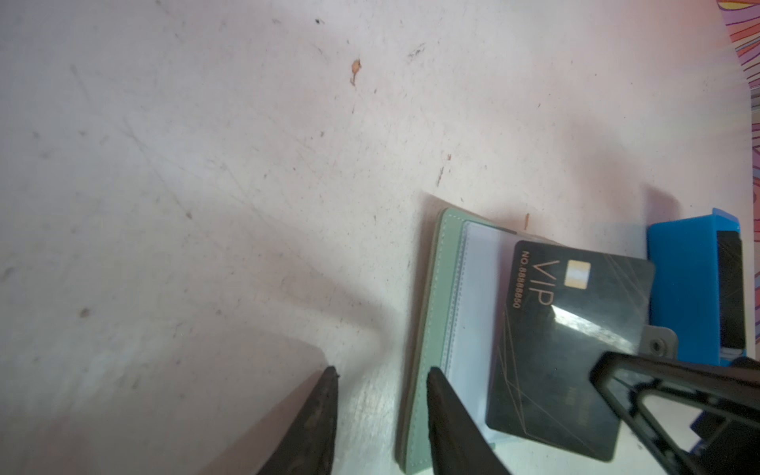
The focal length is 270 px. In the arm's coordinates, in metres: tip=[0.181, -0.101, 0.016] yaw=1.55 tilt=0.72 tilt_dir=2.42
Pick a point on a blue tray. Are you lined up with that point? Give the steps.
Blue tray: pixel (683, 288)
Where the gripper would land if lowered vertically: (365, 373)
Offset right in the picture ~ 0.275 m
Offset up in the picture ~ 0.017 m
Picture right, in the arm's axes = (cos(yaw), sin(yaw)) = (cos(1.55), sin(1.55)) = (0.021, 1.000)
Picture up, in the arm's axes = (-sin(yaw), cos(yaw)) = (-1.000, 0.021)
Move = offset right * picture right + offset up * picture up = 0.275 * (0.021, 1.000) + 0.017 * (-1.000, 0.021) = (-0.011, 0.275) m
Goal = tip + move = (0.181, -0.101) + (-0.011, 0.275) = (0.170, 0.174) m
Distance to move = sqrt((-0.011)**2 + 0.275**2) = 0.275 m
Lined up (within 0.02 m)? 0.275 >= 0.02, so no
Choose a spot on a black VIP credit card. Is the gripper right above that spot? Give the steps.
Black VIP credit card: pixel (576, 329)
Where the gripper would land if lowered vertically: (365, 373)
Offset right in the picture ~ 0.087 m
Offset up in the picture ~ 0.013 m
Picture right, in the arm's axes = (cos(yaw), sin(yaw)) = (cos(1.55), sin(1.55)) = (0.021, 1.000)
Picture up, in the arm's axes = (-sin(yaw), cos(yaw)) = (-1.000, 0.021)
Move = offset right * picture right + offset up * picture up = 0.087 * (0.021, 1.000) + 0.013 * (-1.000, 0.021) = (-0.011, 0.087) m
Goal = tip + move = (0.181, -0.101) + (-0.011, 0.087) = (0.170, -0.014) m
Distance to move = sqrt((-0.011)**2 + 0.087**2) = 0.088 m
Lined up (within 0.02 m)? 0.088 >= 0.02, so no
